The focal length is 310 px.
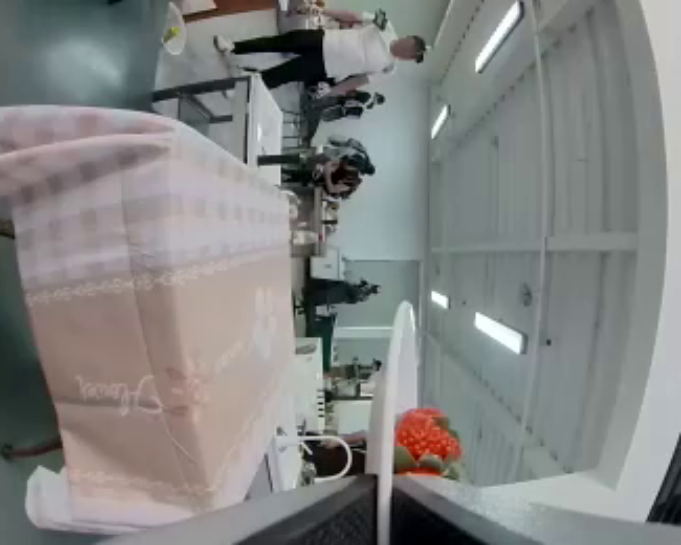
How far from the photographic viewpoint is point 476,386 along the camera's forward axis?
3942mm

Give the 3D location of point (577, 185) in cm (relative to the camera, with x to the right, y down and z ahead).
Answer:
(188.4, -77.7, 215.4)

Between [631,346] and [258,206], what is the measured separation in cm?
196.3

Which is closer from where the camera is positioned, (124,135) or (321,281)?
(124,135)

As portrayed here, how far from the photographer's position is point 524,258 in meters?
3.049

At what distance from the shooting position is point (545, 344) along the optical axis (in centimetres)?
254.3

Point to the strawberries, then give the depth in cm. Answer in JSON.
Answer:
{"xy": [424, 439], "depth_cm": 13.3}

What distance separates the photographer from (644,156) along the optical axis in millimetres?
1222

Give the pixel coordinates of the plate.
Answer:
(392, 388)

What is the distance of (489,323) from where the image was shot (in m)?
3.160

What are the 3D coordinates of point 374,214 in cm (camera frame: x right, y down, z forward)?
(56.4, -100.0, 544.3)

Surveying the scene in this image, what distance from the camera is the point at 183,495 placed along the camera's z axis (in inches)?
15.96

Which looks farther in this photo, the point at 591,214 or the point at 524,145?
the point at 524,145

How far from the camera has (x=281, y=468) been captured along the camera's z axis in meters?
1.339

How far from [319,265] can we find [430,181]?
2404 millimetres

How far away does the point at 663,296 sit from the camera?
1122 millimetres

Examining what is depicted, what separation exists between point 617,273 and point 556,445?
1682 mm

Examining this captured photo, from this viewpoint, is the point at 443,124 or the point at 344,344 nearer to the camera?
the point at 443,124

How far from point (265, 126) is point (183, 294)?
3.846 ft
